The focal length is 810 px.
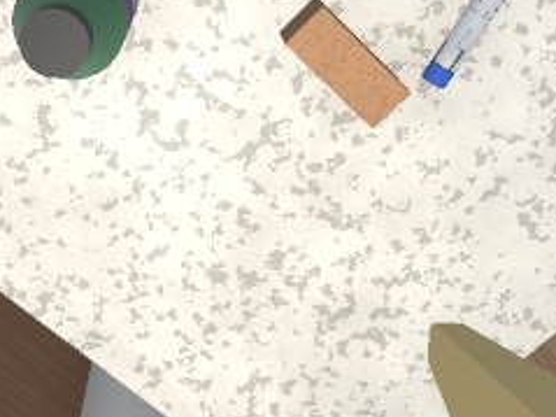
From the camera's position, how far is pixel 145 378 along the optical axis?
560mm

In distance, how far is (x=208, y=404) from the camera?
22.55 inches

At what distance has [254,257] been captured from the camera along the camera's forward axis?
530 mm

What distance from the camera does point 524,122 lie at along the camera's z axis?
20.00 inches

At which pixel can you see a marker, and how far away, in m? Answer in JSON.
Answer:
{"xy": [485, 5], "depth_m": 0.461}

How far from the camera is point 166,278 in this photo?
1.739ft

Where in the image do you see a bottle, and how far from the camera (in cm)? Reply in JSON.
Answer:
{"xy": [75, 12], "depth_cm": 33.0}

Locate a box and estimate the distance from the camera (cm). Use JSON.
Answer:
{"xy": [343, 61], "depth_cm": 44.8}

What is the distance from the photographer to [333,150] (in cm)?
50.4

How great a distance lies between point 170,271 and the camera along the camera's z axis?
52.8 cm

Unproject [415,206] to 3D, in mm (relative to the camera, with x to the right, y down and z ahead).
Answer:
(84, -2, 525)

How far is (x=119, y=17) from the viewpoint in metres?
0.363

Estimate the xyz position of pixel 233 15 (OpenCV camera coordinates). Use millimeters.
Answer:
(-26, -112, 464)
